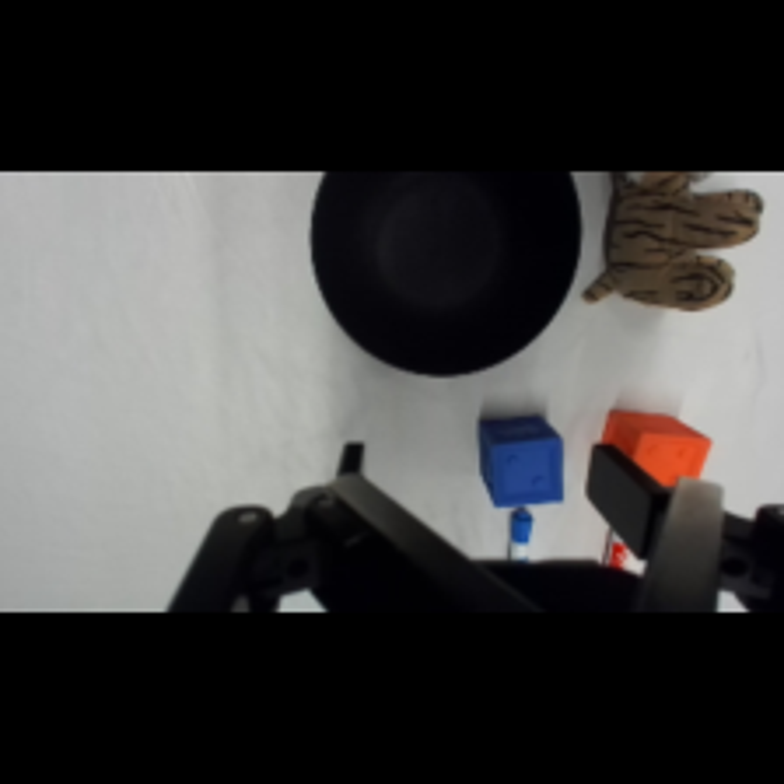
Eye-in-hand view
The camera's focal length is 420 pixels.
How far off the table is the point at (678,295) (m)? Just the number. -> 0.06
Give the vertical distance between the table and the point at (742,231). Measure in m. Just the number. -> 0.08
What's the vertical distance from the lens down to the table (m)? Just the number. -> 0.35
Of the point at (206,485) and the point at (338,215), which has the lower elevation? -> point at (206,485)
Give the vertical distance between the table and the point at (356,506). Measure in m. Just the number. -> 0.27
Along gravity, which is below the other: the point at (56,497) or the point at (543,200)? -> point at (56,497)
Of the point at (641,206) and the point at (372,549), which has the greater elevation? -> point at (372,549)
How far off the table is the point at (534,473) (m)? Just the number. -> 0.05
